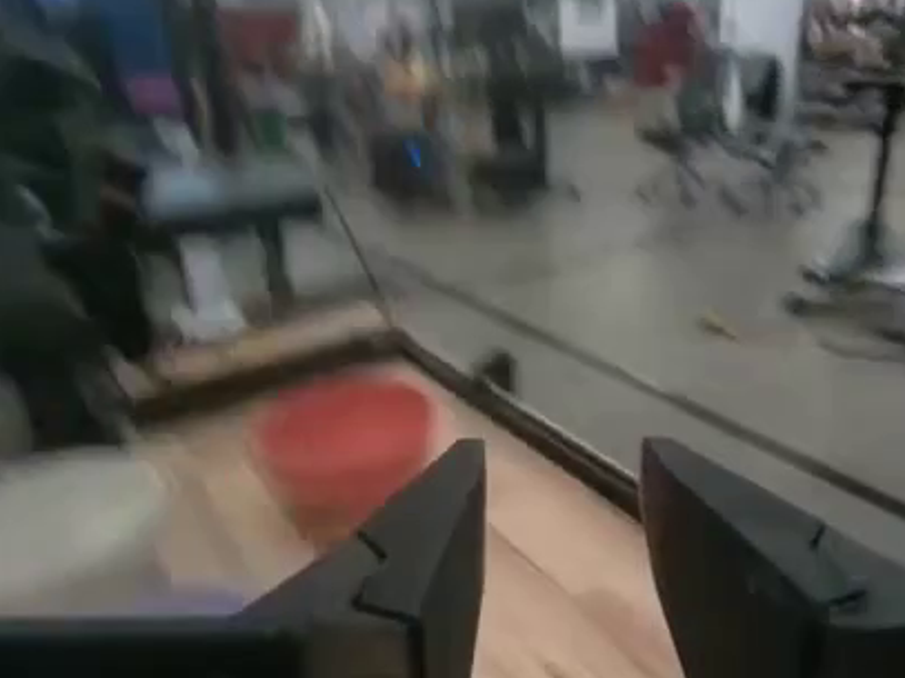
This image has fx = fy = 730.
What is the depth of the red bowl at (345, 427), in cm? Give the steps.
Physical span ≈ 14.9 cm
Edges: (279, 486), (420, 392)
Span in the image = √((420 - 279)² + (486 - 392)²) = 169 px
Depth = focal length · physical span / span in the image = 730 · 14.9 / 169 = 64.4 cm
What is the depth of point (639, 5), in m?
4.63
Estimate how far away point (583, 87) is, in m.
4.75
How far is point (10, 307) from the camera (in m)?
0.62
